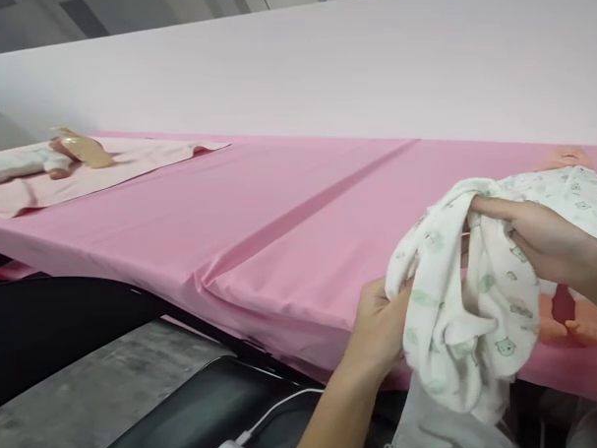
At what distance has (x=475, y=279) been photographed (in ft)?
0.662

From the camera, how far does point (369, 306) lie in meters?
0.250

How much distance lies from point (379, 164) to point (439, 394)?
75.2cm

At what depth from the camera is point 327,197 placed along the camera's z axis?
2.409 ft

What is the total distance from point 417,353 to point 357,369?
0.054 metres

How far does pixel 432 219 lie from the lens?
0.635ft

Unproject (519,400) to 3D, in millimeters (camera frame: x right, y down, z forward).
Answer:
(424, 495, 531)

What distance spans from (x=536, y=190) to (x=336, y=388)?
0.408m

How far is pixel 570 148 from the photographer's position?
1.364ft

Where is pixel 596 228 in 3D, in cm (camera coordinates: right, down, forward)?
(35.8, 1.0, 27.9)

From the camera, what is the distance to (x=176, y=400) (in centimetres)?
78.2

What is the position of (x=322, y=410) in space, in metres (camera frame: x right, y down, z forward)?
(0.018, 0.184, 0.256)

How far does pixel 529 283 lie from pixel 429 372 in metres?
0.110

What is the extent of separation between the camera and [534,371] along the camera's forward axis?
24.9 centimetres

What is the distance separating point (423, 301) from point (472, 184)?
113 mm

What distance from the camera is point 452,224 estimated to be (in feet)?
0.596

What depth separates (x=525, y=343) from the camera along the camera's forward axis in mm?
194
